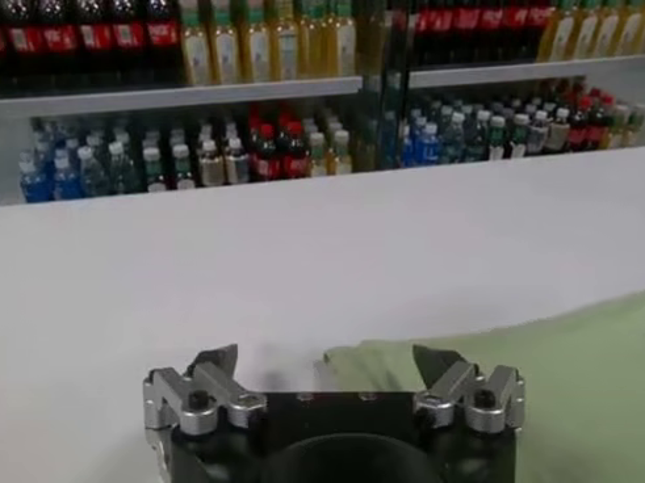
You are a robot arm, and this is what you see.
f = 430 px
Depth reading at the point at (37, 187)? 102.8 centimetres
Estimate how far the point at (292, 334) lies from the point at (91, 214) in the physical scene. 23.1 centimetres
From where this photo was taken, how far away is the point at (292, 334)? 26.8 centimetres
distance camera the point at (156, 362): 24.5 centimetres
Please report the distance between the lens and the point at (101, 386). 23.0 centimetres
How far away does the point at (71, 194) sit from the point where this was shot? 105.7 centimetres
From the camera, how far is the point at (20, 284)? 29.6 centimetres
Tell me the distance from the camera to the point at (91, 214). 37.6 centimetres
